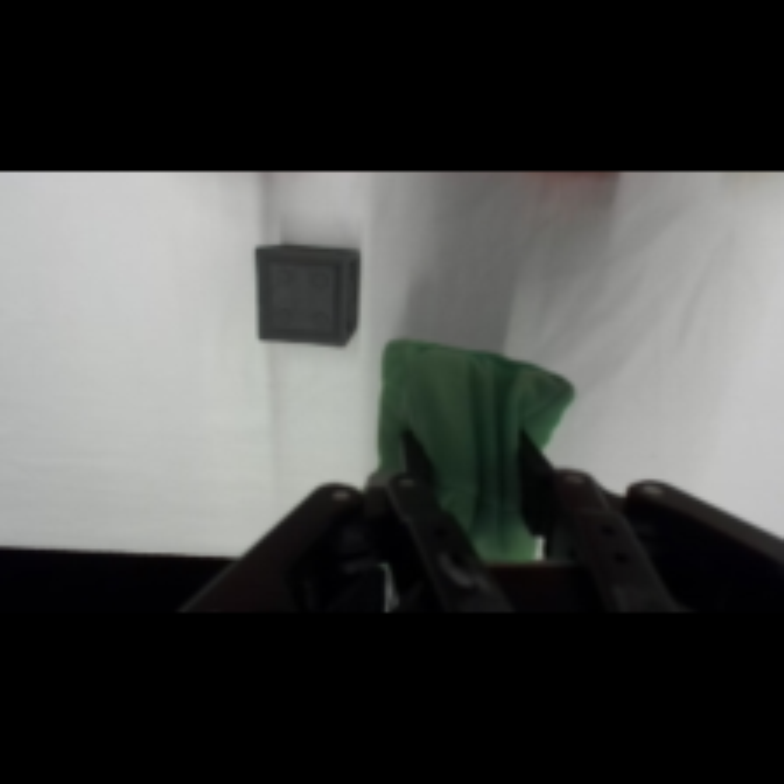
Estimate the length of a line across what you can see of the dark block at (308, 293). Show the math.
Physical size: about 5.4 cm
Endpoints: (308, 250), (308, 341)
Apparent size = 341 - 250 = 91 px
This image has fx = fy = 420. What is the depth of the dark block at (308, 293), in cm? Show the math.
Distance = focal length * physical size / apparent size = 420 * 5.4 / 91 = 24.9 cm
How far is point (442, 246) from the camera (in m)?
0.286
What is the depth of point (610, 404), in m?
0.315
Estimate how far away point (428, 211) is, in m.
0.279
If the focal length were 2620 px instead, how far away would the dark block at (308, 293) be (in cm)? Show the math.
Distance = focal length * physical size / apparent size = 2620 * 5.4 / 91 = 155.5 cm
